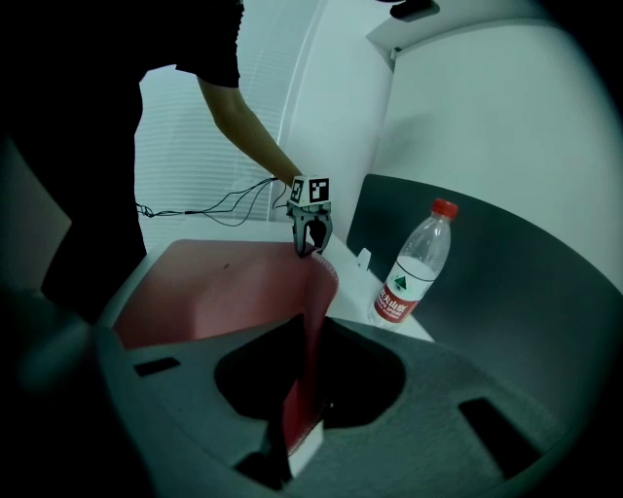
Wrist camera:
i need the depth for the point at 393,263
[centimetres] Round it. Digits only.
30
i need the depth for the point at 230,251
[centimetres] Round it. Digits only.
34
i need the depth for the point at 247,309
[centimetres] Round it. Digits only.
21
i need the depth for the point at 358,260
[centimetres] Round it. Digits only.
41
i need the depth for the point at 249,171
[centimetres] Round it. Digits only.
53
